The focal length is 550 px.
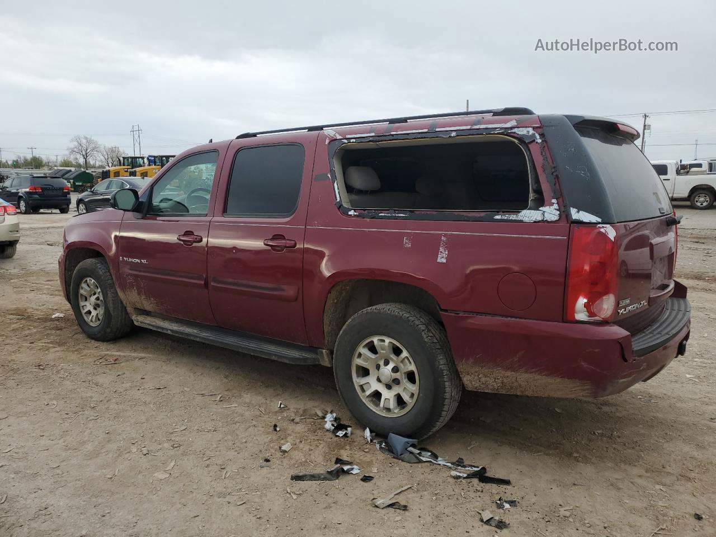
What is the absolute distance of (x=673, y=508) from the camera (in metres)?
2.66

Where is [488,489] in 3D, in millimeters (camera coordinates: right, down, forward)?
(673, 1144, 2854)

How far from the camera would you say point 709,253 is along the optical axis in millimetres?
11289

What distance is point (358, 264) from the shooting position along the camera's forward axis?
3340 mm

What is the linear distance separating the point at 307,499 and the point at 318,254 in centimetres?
147

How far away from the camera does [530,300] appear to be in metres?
2.77

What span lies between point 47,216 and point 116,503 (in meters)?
22.6

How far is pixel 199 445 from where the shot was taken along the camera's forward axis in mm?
3320

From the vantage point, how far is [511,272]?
281 cm

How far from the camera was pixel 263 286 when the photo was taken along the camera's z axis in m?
3.85

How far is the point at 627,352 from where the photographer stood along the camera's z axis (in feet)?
8.91

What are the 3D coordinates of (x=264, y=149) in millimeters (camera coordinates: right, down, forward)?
(-694, -890, 4113)

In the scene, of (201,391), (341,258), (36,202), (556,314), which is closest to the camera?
(556,314)

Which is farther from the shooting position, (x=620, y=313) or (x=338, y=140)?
(x=338, y=140)

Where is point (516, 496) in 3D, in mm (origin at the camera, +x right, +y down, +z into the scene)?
(798, 1151, 2785)

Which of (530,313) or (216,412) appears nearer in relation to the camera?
(530,313)

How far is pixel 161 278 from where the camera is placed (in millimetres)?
4551

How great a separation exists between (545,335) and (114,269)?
12.7 feet

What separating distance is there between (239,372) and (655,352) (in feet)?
10.1

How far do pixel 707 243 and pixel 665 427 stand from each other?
11078 millimetres

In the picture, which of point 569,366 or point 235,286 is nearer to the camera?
point 569,366

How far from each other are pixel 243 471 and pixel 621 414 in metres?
2.56

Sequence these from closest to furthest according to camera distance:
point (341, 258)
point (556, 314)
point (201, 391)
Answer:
point (556, 314) → point (341, 258) → point (201, 391)
